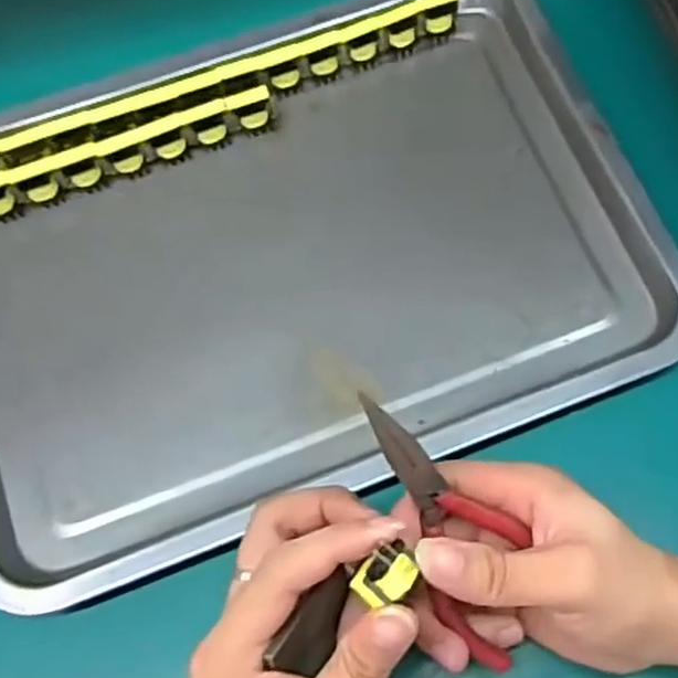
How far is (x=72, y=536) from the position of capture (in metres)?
0.400

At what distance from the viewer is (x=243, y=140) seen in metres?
0.482

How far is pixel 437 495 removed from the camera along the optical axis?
0.296m

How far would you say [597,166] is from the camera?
16.62 inches

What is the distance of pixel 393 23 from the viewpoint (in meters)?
0.471

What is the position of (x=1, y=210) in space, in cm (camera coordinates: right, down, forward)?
(-18.0, -6.8, 46.6)

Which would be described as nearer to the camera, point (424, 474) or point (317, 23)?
point (424, 474)

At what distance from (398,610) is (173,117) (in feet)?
1.030

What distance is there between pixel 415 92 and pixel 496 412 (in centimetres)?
21.3

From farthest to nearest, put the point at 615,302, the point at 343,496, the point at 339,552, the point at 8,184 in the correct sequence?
1. the point at 8,184
2. the point at 615,302
3. the point at 343,496
4. the point at 339,552

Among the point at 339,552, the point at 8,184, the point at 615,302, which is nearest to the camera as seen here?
the point at 339,552

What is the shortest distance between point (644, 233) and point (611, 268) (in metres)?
0.025

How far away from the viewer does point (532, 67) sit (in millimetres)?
460

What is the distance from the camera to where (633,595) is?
0.889ft

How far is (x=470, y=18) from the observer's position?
1.572ft

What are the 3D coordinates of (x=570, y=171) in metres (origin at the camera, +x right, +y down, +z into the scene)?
(0.132, -0.094, 0.432)

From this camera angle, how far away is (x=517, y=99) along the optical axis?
0.458 m

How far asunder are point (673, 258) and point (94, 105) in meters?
0.331

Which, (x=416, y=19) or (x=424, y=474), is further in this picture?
(x=416, y=19)

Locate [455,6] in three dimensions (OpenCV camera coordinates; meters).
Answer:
(0.072, -0.195, 0.470)

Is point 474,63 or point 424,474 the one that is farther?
point 474,63

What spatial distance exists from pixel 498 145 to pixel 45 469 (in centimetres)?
30.3

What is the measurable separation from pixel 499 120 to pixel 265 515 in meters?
0.276
